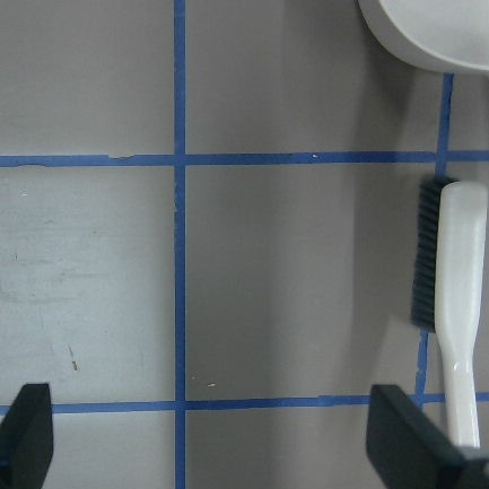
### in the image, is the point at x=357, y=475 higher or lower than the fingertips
Lower.

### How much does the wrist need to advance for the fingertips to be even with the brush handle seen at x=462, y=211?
29 centimetres.

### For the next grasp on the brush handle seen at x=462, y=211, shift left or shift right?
Right.

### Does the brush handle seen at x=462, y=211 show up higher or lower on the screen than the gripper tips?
Higher.

